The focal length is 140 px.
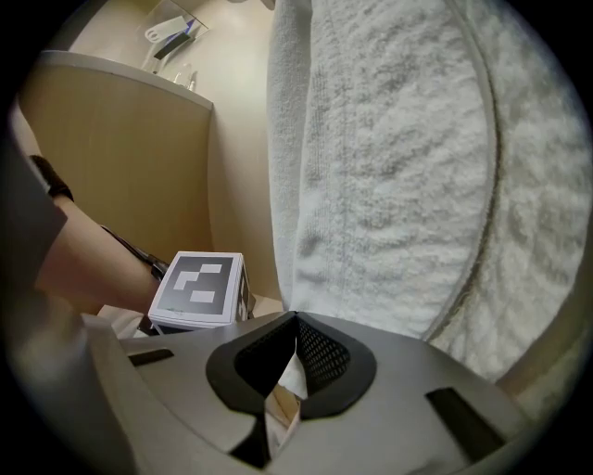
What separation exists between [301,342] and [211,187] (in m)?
0.375

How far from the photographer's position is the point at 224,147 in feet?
0.907

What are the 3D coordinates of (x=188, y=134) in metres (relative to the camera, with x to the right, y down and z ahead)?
(-0.256, -0.239, 0.229)

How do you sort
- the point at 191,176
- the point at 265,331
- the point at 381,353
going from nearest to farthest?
1. the point at 381,353
2. the point at 265,331
3. the point at 191,176

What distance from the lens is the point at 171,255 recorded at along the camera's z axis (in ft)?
0.810

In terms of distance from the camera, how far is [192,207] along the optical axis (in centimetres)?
28.5

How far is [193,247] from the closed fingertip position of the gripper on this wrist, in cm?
32.2

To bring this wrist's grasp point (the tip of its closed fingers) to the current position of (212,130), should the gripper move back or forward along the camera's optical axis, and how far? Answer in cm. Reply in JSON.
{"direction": "forward", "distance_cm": 16.5}

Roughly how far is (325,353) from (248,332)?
0.048 meters

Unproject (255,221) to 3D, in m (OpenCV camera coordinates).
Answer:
(-0.098, -0.038, 0.303)

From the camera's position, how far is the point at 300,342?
0.312ft

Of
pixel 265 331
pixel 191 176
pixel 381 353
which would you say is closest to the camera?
pixel 381 353

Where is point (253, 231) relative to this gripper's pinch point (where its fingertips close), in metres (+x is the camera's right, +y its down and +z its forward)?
(-0.097, -0.068, 0.205)

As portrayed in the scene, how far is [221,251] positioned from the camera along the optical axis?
1.155 feet

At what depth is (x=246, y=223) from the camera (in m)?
0.310

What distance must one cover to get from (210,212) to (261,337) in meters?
0.358

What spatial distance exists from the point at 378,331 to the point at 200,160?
0.438 m

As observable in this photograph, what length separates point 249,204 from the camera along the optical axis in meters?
0.296

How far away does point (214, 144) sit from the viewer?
280mm

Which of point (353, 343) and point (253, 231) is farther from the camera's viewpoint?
point (253, 231)

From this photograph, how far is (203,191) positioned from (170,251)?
0.166 m

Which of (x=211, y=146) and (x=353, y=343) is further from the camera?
(x=211, y=146)

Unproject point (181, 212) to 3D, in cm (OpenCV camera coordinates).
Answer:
(-26.7, -5.7, 26.0)

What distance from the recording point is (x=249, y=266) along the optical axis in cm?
34.1

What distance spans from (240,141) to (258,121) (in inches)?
2.33

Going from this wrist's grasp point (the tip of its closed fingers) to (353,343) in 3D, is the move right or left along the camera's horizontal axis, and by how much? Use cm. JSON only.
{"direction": "right", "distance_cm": 3.5}
